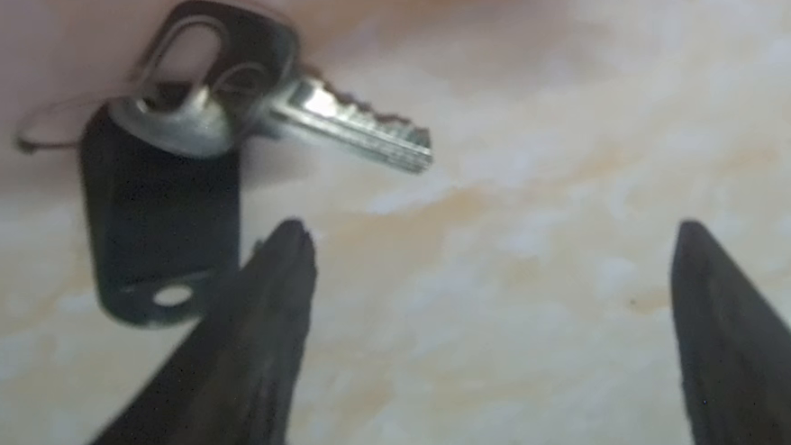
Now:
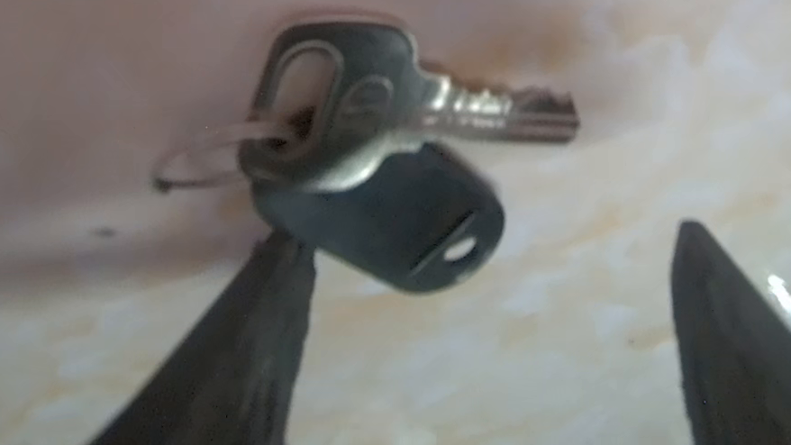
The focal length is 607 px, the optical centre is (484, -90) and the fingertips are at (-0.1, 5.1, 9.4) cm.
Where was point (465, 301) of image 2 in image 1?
[467, 232]
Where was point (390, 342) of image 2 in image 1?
[394, 271]
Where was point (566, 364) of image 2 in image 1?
[567, 318]
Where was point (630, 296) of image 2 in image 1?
[630, 249]
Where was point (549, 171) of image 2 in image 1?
[548, 99]
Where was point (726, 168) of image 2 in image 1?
[724, 114]
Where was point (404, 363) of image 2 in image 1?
[407, 297]
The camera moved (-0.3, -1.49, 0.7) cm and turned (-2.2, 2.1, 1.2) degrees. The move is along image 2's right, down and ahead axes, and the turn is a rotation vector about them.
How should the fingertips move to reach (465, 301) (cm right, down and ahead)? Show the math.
Match in image 1: (467, 232)
Lens distortion: small
With the camera's turn undone = (467, 232) rotated by (2.2, -2.1, -1.2) degrees = (452, 204)
Disparity in y = 204 - 301 = -97 px
Pixels from centre = 204 - (-90) = 294 px
Depth = (focal length · move down - pixels from centre · move ahead) / disparity = (607 · (-1.49) - 294 · 0.7) / (-97) = (-904.43 - 205.8) / (-97) = -1110.23 / (-97) = 11.4 cm
Right of the camera ≈ -0.3 cm
Down from the camera ≈ 6.9 cm
Offset = (right, down, depth) - fingertips = (-0.3, 6.9, 11.4) - (-0.1, 5.1, 9.4) = (-0.2, 1.8, 2.0) cm
Would closing now pinch that exact spot? no
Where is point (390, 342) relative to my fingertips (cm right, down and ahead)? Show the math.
Match in image 1: (394, 271)
Lens distortion: small
With the camera's turn undone = (394, 271) rotated by (2.2, -2.1, -1.2) degrees = (381, 244)
Disparity in y = 244 - 342 = -98 px
Pixels from centre = 244 - (-90) = 334 px
Depth = (focal length · move down - pixels from centre · move ahead) / disparity = (607 · (-1.49) - 334 · 0.7) / (-98) = (-904.43 - 233.8) / (-98) = -1138.23 / (-98) = 11.6 cm
Right of the camera ≈ -1.8 cm
Down from the camera ≈ 7.7 cm
Offset = (right, down, depth) - fingertips = (-1.8, 7.7, 11.6) - (-0.1, 5.1, 9.4) = (-1.7, 2.6, 2.2) cm
Would closing now pinch that exact spot? no
